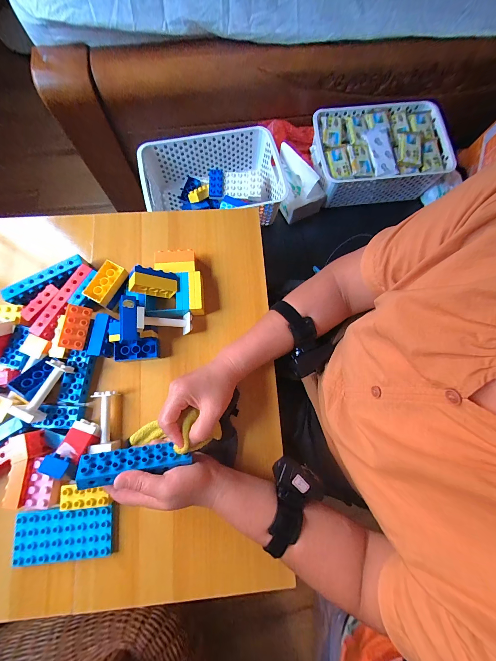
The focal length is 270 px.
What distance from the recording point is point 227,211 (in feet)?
1.623

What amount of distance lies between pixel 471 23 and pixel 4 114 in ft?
5.642

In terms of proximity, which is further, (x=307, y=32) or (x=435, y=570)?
(x=307, y=32)

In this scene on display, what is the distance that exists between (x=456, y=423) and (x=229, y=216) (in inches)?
17.73

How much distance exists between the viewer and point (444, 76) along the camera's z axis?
67.5cm

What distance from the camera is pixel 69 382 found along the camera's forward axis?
1.299ft

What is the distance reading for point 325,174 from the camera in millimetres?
633

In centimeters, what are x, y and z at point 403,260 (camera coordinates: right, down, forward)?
(16.9, -7.6, 29.0)

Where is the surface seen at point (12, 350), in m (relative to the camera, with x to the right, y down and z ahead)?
(-0.359, 0.030, 0.405)

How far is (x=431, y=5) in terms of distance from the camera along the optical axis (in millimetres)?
590

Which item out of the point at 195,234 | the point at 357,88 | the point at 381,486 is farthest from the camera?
the point at 357,88

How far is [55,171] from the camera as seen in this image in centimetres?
109.5

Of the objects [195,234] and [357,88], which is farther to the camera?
[357,88]

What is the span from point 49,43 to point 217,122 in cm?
38.6

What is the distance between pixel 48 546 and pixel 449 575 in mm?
461

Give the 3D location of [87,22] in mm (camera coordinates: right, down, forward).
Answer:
(-324, -620, 536)

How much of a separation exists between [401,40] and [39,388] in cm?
104.6

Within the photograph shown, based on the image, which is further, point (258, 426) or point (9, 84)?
point (9, 84)

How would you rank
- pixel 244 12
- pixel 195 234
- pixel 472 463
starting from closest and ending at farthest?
pixel 472 463, pixel 195 234, pixel 244 12

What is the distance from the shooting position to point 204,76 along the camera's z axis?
2.092 feet

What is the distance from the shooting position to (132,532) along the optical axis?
377mm

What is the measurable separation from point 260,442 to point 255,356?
0.130 m

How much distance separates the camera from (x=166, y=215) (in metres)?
0.492
